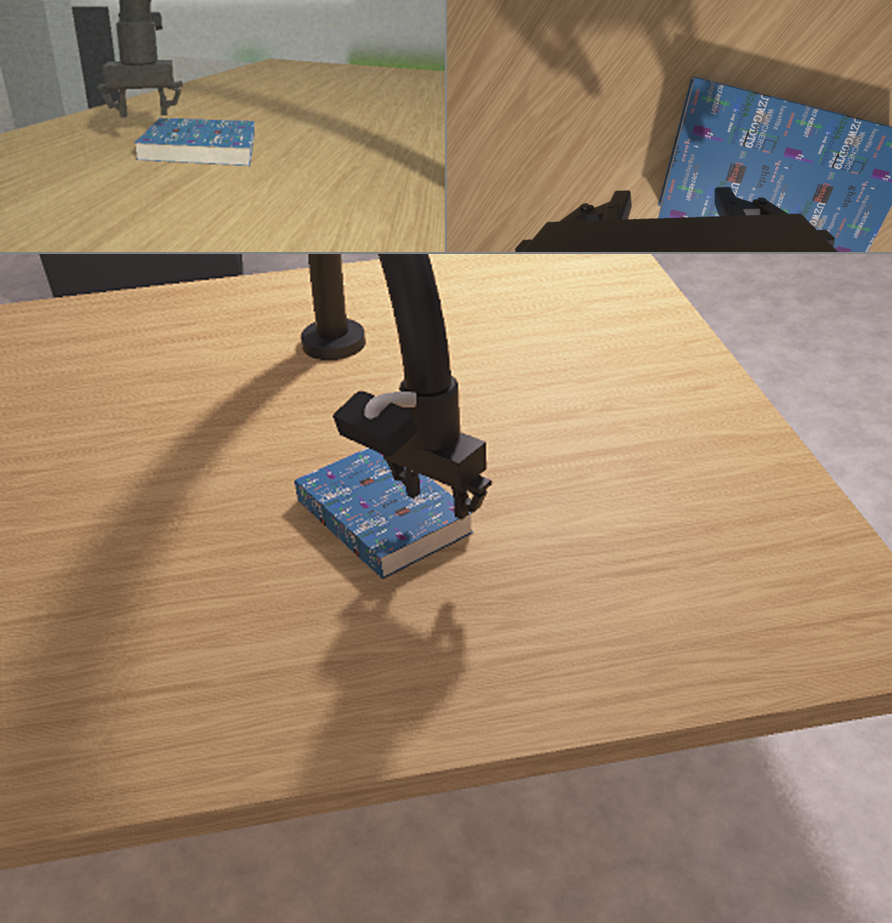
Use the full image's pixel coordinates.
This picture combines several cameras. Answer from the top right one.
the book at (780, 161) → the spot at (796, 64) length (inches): 3.1
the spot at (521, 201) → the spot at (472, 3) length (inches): 6.6
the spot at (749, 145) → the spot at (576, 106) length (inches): 5.6
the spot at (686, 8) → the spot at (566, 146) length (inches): 5.9
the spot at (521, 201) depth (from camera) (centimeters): 20.4
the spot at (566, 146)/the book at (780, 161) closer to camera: book at (780, 161)
